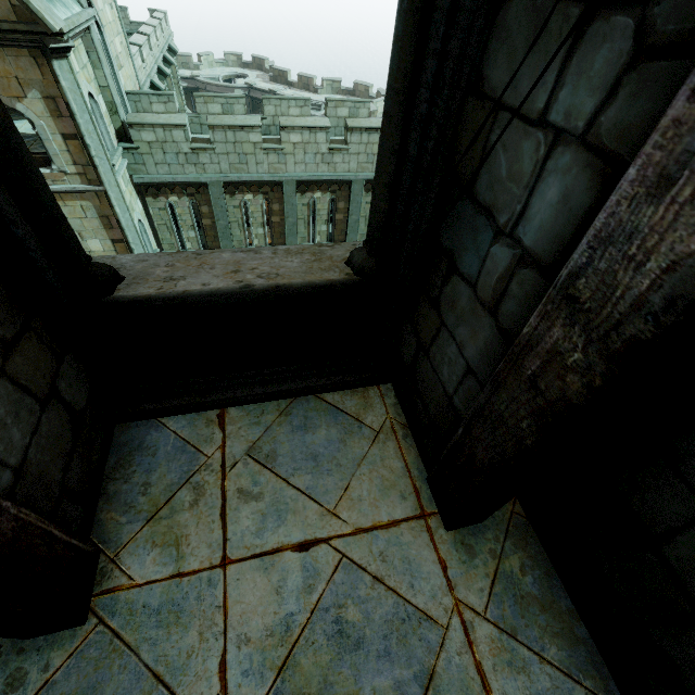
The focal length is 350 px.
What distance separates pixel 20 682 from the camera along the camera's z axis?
1.57 meters

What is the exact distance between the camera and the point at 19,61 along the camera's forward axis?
30.9 ft

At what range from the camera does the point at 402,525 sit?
84.5 inches

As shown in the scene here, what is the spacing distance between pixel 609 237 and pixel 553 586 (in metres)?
2.04

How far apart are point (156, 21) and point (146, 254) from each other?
105ft

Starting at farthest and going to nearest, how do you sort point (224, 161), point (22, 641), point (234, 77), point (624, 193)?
point (234, 77) > point (224, 161) > point (22, 641) > point (624, 193)

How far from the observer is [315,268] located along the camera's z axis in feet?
7.64

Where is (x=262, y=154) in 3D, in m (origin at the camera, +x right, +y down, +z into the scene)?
(-3.58, -8.10, 14.60)

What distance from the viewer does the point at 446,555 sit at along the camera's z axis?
2055 millimetres

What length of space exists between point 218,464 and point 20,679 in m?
1.21

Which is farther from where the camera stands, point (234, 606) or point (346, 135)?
point (346, 135)

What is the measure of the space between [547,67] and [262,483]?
2.40m

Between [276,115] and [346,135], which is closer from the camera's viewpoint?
[346,135]

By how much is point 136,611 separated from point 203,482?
0.68m

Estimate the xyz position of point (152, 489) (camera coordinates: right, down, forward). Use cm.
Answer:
(-121, 88, 216)

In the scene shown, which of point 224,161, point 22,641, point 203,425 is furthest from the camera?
point 224,161

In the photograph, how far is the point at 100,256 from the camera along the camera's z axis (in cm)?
234

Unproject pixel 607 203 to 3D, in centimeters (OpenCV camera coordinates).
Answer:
(69, -38, 92)

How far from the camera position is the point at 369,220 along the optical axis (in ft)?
6.97

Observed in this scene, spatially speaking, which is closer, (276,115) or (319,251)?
(319,251)

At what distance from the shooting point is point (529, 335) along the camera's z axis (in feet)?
4.13

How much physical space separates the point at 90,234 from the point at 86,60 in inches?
218

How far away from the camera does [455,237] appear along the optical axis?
1.70 m
